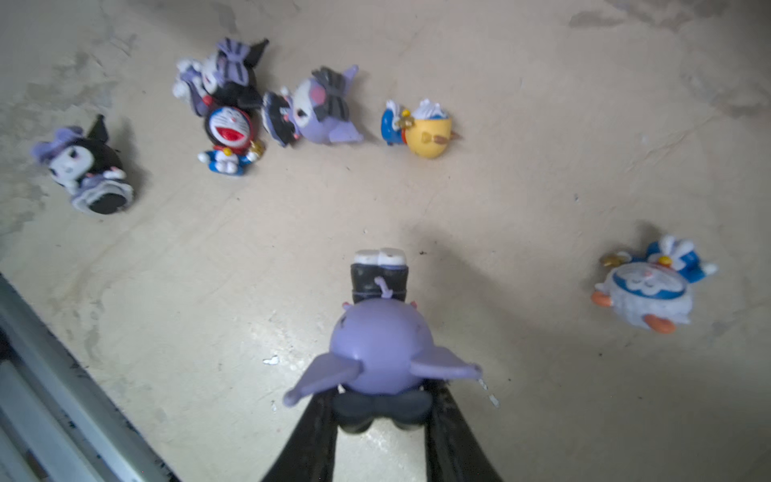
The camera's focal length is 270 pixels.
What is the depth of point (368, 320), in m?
0.087
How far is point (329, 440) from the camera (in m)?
0.081
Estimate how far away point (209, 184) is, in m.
0.197
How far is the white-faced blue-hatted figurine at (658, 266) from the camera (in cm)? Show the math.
True span ≈ 4.7 cm
Opposite edges: (629, 323), (674, 236)
Apparent span = √((674 − 629)² + (323 − 236)²) = 98 px
Distance = focal length × true span ÷ apparent span = 270 × 4.7 ÷ 98 = 12.9 cm
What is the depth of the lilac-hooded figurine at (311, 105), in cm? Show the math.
True span ≈ 5.5 cm
Opposite edges: (262, 108), (347, 104)
Apparent span = √((347 − 262)² + (108 − 104)²) = 85 px
Distance = focal length × true span ÷ apparent span = 270 × 5.5 ÷ 85 = 17.5 cm
